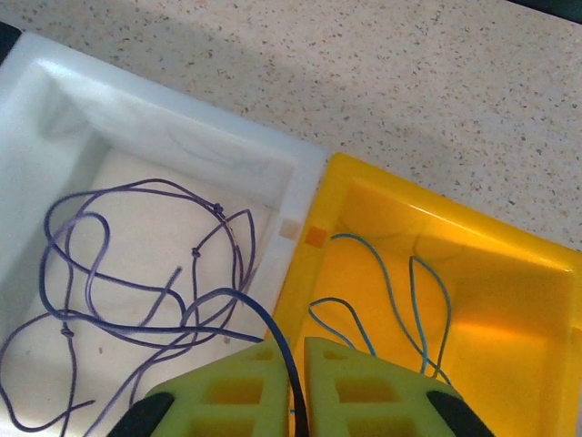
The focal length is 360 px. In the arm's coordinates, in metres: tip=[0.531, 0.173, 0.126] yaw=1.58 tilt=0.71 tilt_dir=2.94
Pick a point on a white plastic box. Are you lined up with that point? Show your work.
White plastic box: pixel (85, 125)
Spot straight below the gripper: (263, 330)
Error right in the image ~ -0.087 m
Error up in the image ~ 0.096 m
Image right, in the arm's axes = (cos(yaw), sin(yaw)) = (cos(1.58), sin(1.58)) = (-0.009, 1.000)
Image up, in the arm's axes = (-sin(yaw), cos(yaw)) = (-1.000, -0.009)
Move = error right * image right + error up * image up = -0.087 * (-0.009, 1.000) + 0.096 * (-1.000, -0.009) = (-0.095, -0.088) m
Goal = tip + move = (0.531, 0.173) + (-0.095, -0.088) = (0.436, 0.085) m
Length of the move = sqrt((-0.095)**2 + (-0.088)**2) = 0.129 m
Lined up (within 0.02 m)? 0.129 >= 0.02, so no
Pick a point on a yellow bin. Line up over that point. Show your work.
Yellow bin: pixel (512, 360)
Spot straight below the gripper: (263, 330)
Error right in the image ~ 0.108 m
Error up in the image ~ -0.013 m
Image right, in the arm's axes = (cos(yaw), sin(yaw)) = (cos(1.58), sin(1.58)) = (-0.009, 1.000)
Image up, in the arm's axes = (-sin(yaw), cos(yaw)) = (-1.000, -0.009)
Move = error right * image right + error up * image up = 0.108 * (-0.009, 1.000) + (-0.013) * (-1.000, -0.009) = (0.012, 0.108) m
Goal = tip + move = (0.531, 0.173) + (0.012, 0.108) = (0.543, 0.281) m
Length of the move = sqrt(0.012**2 + 0.108**2) = 0.109 m
Lined up before the move (within 0.02 m)? 0.109 >= 0.02, so no
